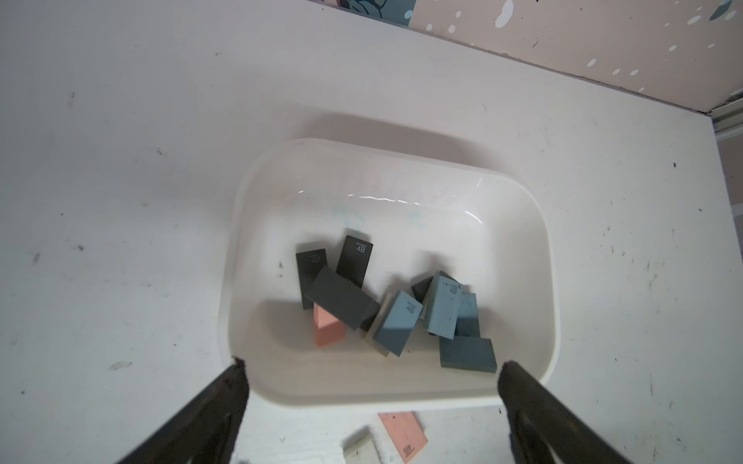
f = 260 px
- In the end effector's frame, what displacement reaches the storage box located at (402, 181)? Give it in metres.
= 0.028 to the right, 0.019 up and 0.154 forward
